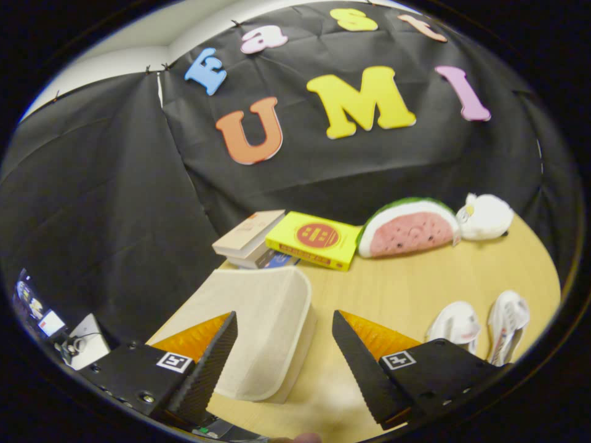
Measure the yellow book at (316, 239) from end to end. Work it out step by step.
Real span: about 26.0 cm
Opposite edges: (272, 229), (355, 249)
Apparent span = sqrt((355 - 272)^2 + (249 - 229)^2) = 85 px
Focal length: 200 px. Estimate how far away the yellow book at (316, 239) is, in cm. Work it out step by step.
Depth = focal length * real span / apparent span = 200 * 26.0 / 85 = 61.2 cm
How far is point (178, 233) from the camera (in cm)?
92.1
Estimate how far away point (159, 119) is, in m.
0.766
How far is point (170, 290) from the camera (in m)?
0.854
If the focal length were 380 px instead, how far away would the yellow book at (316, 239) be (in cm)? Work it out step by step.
Depth = focal length * real span / apparent span = 380 * 26.0 / 85 = 116.2 cm
